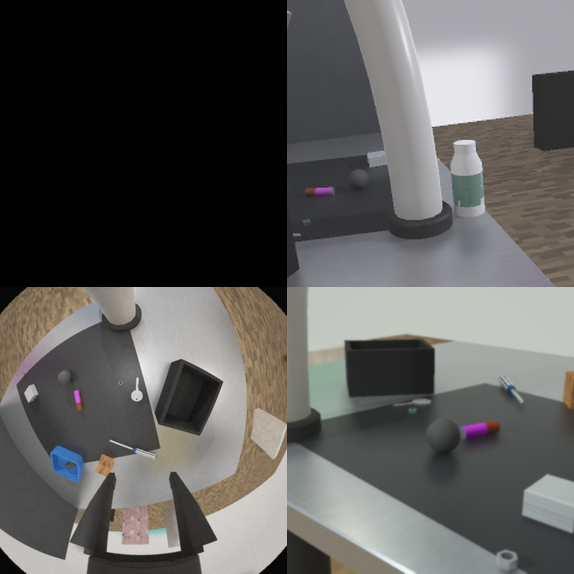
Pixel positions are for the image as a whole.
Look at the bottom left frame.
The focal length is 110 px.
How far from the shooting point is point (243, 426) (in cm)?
31.3

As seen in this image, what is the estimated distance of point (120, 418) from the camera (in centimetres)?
29.2

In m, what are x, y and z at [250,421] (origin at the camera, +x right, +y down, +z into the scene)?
(1.528, -0.134, 1.128)

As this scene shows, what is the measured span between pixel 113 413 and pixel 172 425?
0.15m

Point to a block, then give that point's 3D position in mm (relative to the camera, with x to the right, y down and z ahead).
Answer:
(105, 465), at (-113, 103, 314)

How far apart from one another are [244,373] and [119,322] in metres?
0.37

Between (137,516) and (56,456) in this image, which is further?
(137,516)

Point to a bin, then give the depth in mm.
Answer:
[187,397], 267 mm

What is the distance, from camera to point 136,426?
11.97 inches

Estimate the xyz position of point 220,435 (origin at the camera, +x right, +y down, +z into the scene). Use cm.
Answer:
(26.1, 1.6, 32.6)

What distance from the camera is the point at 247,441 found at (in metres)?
1.29

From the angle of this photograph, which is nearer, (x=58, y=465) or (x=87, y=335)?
(x=87, y=335)

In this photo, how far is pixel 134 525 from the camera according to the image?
112.7 centimetres

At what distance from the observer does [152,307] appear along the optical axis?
0.16 meters

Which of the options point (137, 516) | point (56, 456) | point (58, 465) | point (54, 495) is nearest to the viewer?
point (56, 456)

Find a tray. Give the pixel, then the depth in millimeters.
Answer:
[61, 462], 363 millimeters

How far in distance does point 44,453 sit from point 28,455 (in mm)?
167

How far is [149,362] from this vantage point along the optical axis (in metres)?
0.23

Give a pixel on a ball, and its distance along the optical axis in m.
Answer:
(64,377), 0.202 m

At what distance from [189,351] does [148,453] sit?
30.1 centimetres

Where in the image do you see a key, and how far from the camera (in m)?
[137, 393], 0.259 m

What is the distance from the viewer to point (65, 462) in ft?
1.19

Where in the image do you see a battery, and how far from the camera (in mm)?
(77, 399), 249 mm
